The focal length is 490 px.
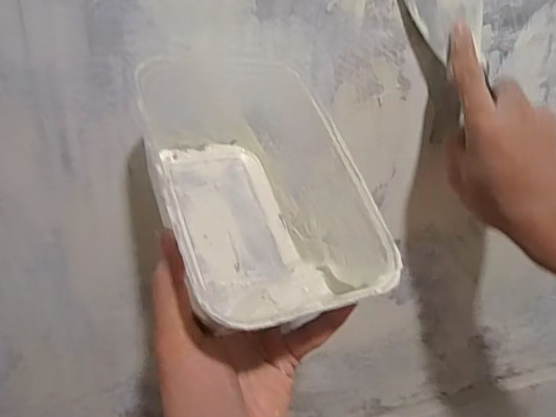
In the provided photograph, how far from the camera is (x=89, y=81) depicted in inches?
13.57

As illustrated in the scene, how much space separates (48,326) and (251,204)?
22.2cm

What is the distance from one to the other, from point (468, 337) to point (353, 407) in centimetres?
15.9

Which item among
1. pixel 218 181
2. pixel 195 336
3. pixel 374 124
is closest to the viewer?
pixel 195 336

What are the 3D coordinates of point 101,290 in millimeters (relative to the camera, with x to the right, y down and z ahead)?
(-147, 68, 420)

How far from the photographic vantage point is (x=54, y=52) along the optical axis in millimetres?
333

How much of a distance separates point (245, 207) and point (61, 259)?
167 mm

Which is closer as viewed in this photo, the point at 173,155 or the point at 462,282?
the point at 173,155

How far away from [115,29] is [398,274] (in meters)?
0.242

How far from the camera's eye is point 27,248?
1.288ft

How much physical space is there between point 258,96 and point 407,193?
0.574 ft

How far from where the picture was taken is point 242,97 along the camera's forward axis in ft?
1.198

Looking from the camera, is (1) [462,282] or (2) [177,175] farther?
(1) [462,282]

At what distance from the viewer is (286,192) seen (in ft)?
1.140

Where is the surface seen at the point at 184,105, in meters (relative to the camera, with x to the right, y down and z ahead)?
(-0.066, -0.073, 0.352)

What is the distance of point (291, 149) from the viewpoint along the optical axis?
0.343 meters

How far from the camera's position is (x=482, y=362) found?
60.7 cm

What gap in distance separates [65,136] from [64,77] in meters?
0.043

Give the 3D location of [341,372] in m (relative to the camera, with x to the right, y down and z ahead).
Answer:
(0.072, 0.185, 0.558)

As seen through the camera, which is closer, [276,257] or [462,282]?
[276,257]

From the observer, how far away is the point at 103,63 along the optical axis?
341mm

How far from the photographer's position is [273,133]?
0.357 m

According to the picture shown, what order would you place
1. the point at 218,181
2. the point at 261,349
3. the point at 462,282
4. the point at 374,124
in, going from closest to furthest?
1. the point at 261,349
2. the point at 218,181
3. the point at 374,124
4. the point at 462,282
